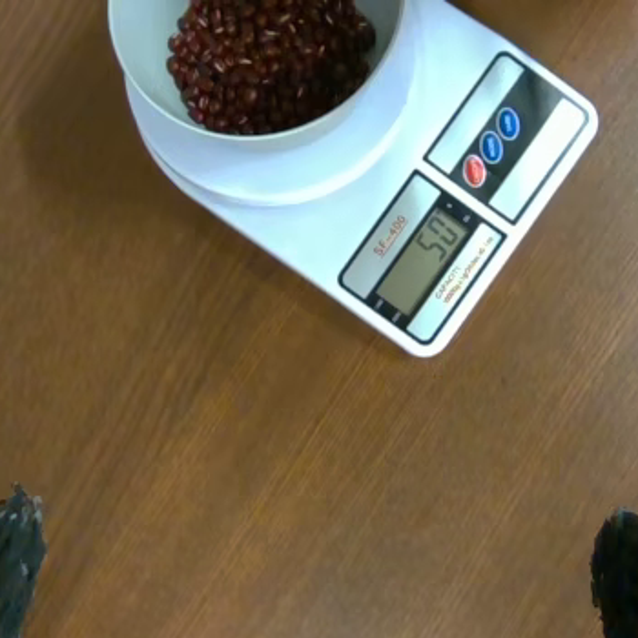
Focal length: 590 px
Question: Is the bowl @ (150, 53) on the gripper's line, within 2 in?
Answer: no

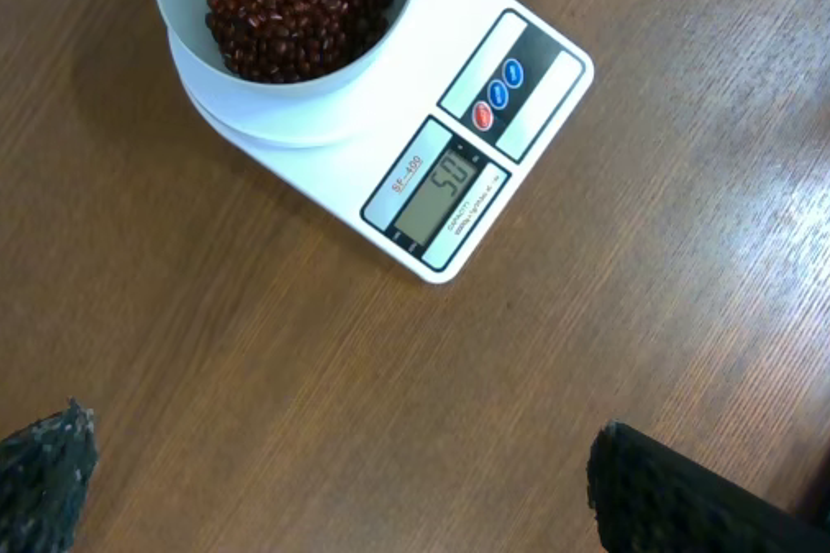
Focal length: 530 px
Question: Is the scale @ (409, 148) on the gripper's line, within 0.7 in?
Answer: no

